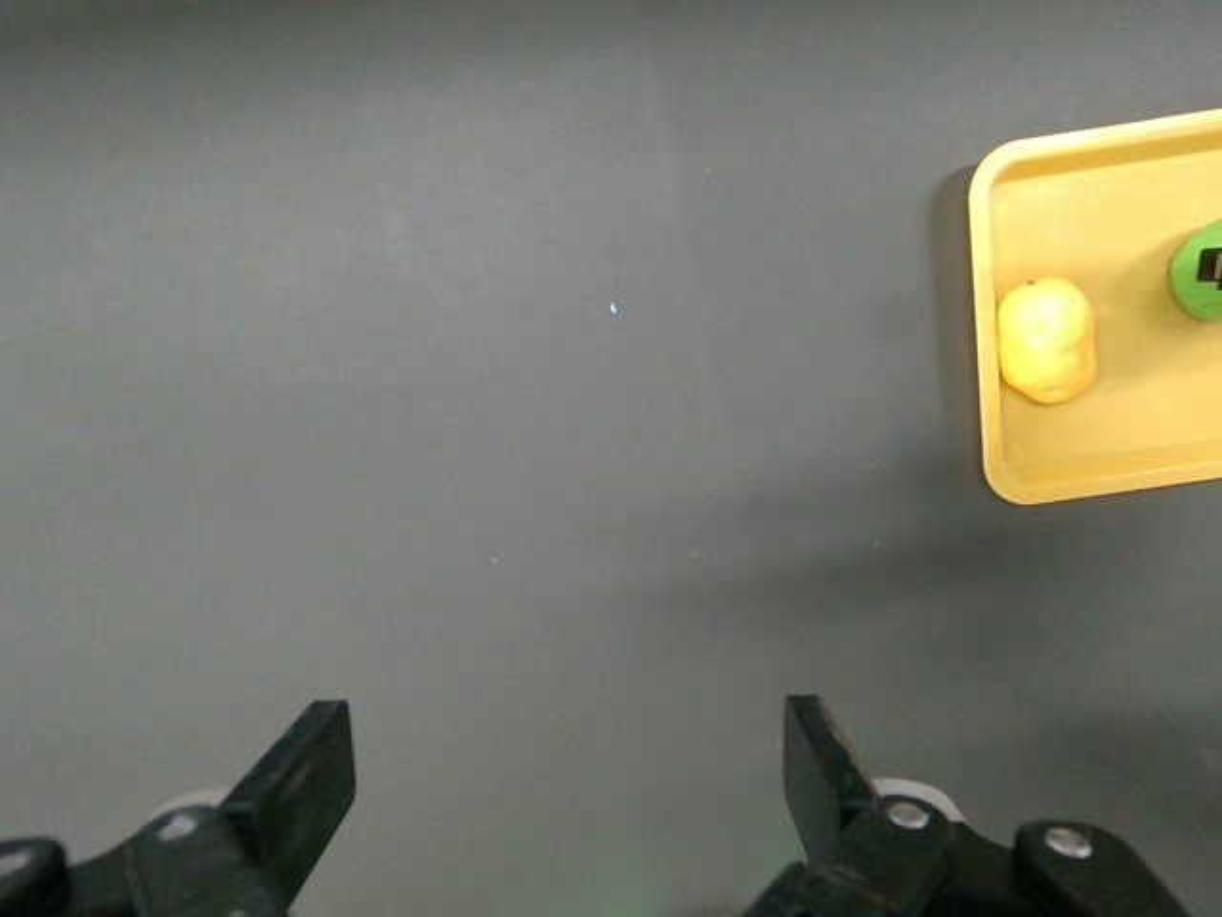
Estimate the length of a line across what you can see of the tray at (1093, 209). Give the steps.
Real span ≈ 26.0 cm
Edges: (1093, 131), (1113, 492)
Span in the image = √((1113 - 1093)² + (492 - 131)²) = 362 px
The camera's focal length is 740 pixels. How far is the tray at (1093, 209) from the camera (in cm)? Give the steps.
Depth = focal length · real span / span in the image = 740 · 26.0 / 362 = 53.1 cm
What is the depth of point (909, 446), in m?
0.579
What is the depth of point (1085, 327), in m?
0.503
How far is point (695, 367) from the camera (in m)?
0.569
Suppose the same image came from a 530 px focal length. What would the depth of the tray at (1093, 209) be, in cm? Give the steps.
Depth = focal length · real span / span in the image = 530 · 26.0 / 362 = 38.1 cm
